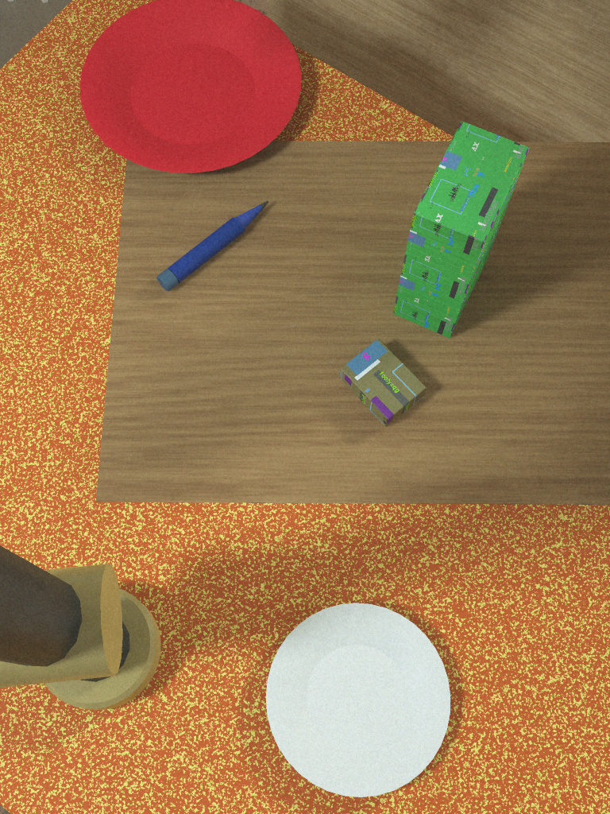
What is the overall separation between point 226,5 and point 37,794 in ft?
2.619

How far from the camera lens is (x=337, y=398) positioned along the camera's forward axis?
0.832 metres

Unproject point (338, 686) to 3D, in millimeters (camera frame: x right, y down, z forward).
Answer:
(28, 231, 738)

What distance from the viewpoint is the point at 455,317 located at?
81.3cm

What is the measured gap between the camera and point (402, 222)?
35.42 inches

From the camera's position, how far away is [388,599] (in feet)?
2.517

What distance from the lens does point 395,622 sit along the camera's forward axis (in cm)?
74.7

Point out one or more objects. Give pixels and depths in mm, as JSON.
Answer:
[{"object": "box", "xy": [382, 382], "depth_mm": 813}, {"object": "marker", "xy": [207, 249], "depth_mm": 869}]

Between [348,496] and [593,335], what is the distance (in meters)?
0.286

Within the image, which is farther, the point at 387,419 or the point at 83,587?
the point at 387,419

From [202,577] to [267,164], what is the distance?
16.85 inches

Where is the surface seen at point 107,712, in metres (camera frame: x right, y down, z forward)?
(-0.162, 0.251, 0.735)

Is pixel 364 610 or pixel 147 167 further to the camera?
pixel 147 167

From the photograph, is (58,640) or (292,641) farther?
(292,641)

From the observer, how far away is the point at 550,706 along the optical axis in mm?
737

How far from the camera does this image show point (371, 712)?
2.398ft

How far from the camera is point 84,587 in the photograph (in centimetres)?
57.3

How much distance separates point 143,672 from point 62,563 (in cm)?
12.9
